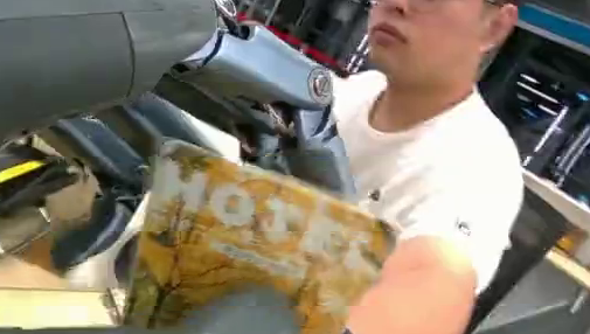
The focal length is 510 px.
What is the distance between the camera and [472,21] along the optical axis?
63.1 centimetres

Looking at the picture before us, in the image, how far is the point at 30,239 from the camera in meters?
0.48

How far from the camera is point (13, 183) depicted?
454 mm

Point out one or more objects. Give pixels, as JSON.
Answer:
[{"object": "card", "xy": [255, 264]}]

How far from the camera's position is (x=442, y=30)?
63.4cm

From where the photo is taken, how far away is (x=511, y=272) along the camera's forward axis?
1019mm
